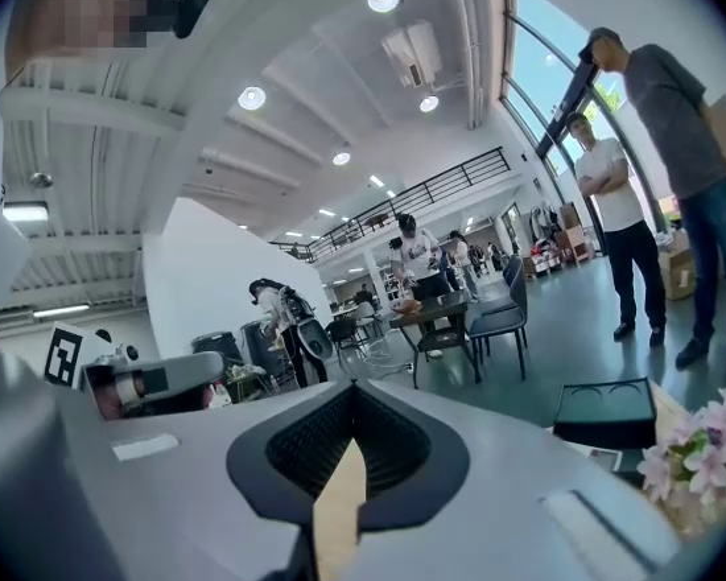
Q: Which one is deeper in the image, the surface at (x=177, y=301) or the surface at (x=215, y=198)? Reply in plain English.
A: The surface at (x=215, y=198) is farther.
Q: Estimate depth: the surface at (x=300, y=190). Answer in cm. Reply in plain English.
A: Close to 729 cm.
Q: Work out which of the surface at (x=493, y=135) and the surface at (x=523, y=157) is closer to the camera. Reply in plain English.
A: Pretty sure it's the surface at (x=523, y=157).
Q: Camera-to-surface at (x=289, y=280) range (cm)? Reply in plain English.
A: Somewhere near 450 cm.
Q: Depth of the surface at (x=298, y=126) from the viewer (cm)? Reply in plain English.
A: The depth is 464 cm.
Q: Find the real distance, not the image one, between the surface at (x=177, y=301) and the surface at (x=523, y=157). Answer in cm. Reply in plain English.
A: roughly 733 cm
